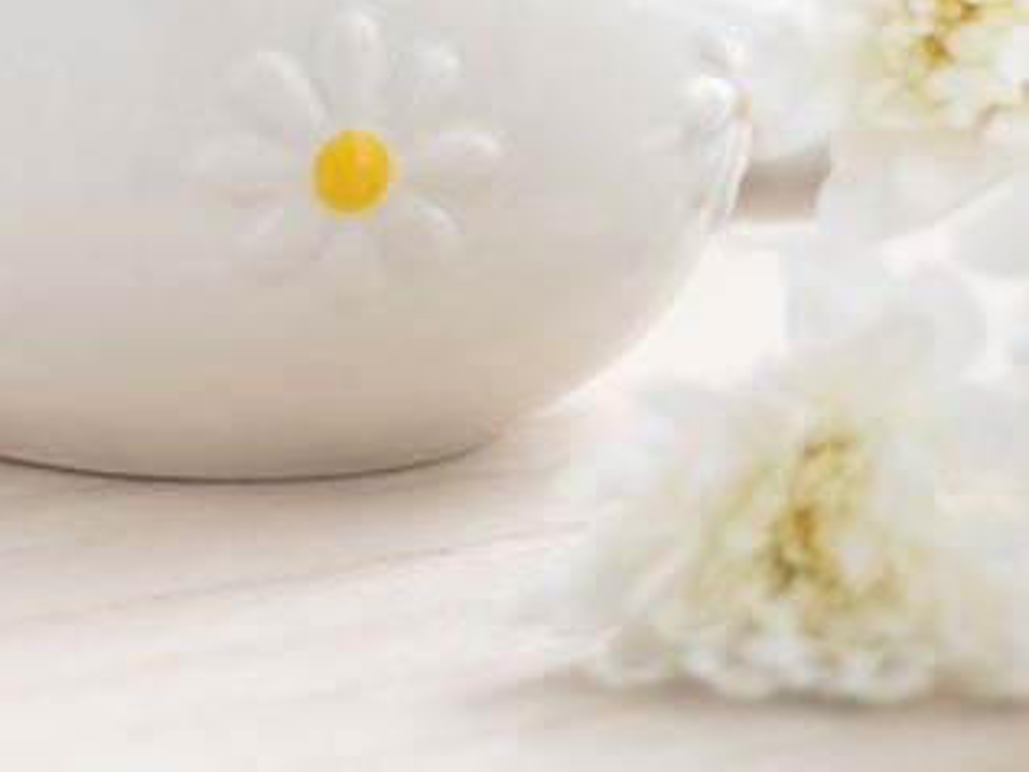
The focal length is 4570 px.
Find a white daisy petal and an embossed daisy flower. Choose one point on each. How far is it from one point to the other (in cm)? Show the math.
White daisy petal: pixel (252, 167), depth ≈ 41.6 cm
Embossed daisy flower: pixel (350, 161), depth ≈ 41.8 cm
Gap across the image ≈ 0.9 cm
Depth gap = 41.8 − 41.6 = 0.2 cm
Distance = √(gap across the image² + depth gap²) = √(0.9² + 0.2²) = 0.9 cm
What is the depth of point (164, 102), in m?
0.416
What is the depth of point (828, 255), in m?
0.392
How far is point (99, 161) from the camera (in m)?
0.417
